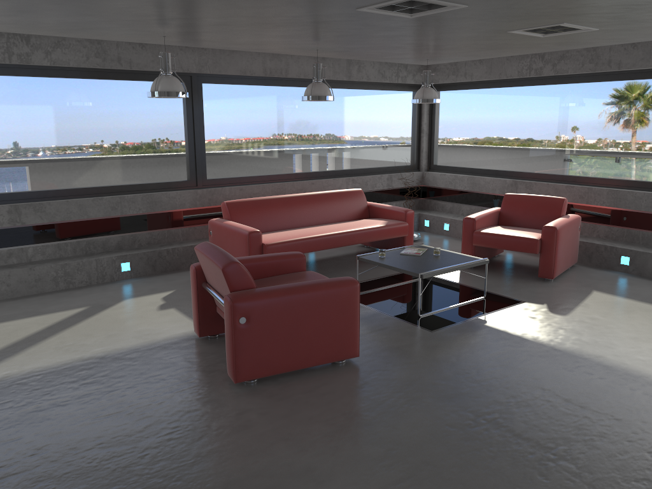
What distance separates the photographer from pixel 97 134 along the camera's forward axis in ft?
22.2

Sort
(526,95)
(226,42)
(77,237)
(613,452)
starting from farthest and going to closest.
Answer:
(526,95) → (77,237) → (226,42) → (613,452)

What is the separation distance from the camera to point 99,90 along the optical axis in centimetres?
670

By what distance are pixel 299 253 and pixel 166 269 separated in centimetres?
261

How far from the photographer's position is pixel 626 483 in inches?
116

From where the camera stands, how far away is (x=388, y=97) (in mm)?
9429

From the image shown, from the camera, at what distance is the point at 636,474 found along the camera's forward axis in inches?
119

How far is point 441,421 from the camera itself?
11.7ft

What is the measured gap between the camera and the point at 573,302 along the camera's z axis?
5.85 metres

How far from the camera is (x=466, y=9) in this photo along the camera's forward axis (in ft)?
13.5

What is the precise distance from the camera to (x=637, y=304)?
19.0ft

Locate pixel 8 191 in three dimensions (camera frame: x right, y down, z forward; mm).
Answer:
(-3547, -587, 6310)

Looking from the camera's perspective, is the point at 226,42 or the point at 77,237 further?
the point at 77,237

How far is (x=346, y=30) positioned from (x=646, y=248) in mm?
4638

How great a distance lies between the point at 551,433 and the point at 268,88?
20.1 feet

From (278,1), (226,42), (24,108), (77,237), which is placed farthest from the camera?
(77,237)

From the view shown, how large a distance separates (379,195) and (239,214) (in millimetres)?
3204

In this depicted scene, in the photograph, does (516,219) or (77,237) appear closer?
(77,237)

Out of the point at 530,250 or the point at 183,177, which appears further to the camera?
the point at 183,177

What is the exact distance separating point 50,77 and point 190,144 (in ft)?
5.86

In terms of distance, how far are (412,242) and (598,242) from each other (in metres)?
2.38

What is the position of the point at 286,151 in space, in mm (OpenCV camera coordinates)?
(-584, -1381, 8415)

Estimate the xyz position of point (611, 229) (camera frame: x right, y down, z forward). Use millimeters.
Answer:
(3768, -197, 7451)
